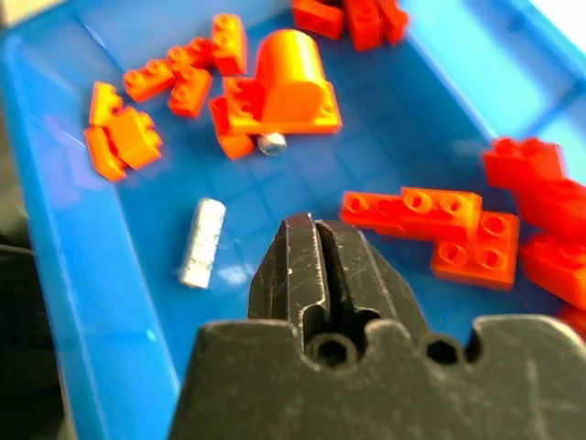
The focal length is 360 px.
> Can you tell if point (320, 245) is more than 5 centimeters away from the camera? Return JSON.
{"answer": true}
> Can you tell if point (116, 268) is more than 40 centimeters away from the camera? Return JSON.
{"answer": false}
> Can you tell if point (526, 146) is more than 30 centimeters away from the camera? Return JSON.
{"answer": false}
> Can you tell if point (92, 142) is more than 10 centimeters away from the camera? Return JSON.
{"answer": true}
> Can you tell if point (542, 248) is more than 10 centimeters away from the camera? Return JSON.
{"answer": true}
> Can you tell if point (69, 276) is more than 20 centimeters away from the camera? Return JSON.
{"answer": false}
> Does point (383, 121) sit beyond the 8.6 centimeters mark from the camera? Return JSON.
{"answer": true}
